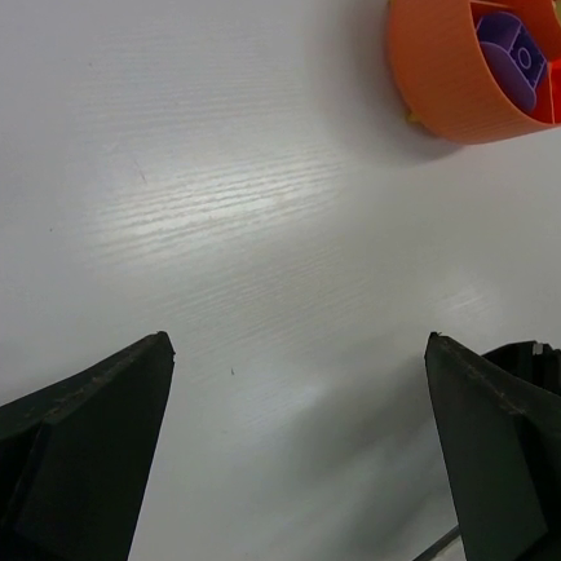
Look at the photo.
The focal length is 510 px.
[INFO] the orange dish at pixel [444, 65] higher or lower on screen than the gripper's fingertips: Higher.
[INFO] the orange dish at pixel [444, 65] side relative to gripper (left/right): Right.
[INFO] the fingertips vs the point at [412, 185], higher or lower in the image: Lower.
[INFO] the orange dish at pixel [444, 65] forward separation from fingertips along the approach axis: 0.233 m.
